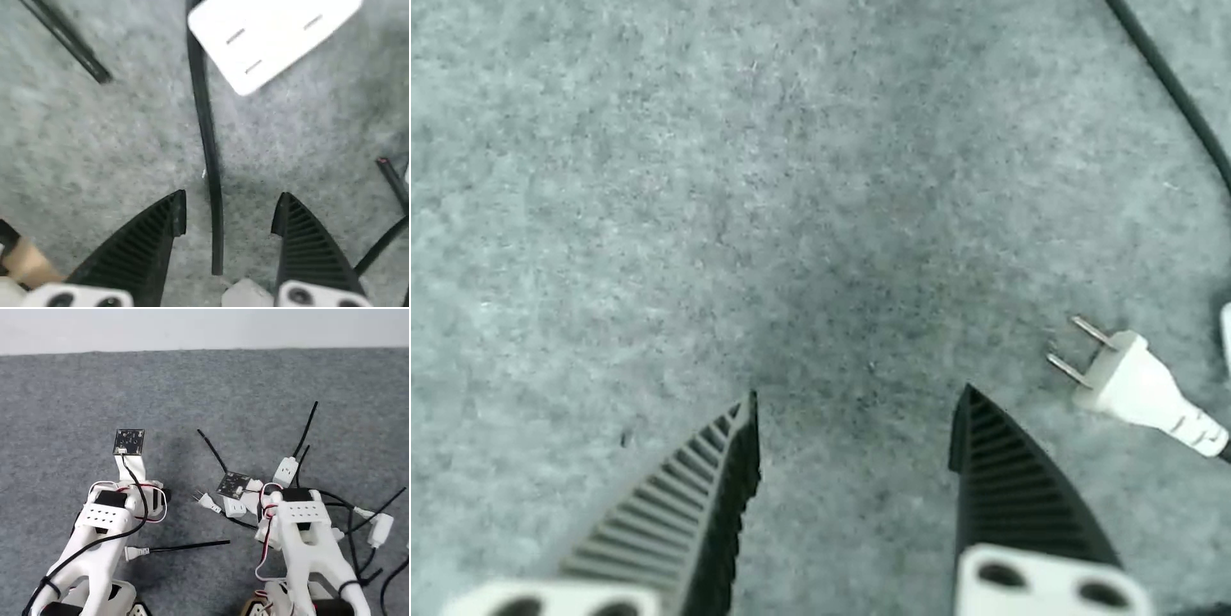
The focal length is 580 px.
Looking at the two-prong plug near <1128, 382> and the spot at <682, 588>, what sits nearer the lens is the spot at <682, 588>.
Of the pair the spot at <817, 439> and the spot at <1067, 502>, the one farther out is the spot at <817, 439>.
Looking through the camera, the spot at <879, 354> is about 161 mm away.
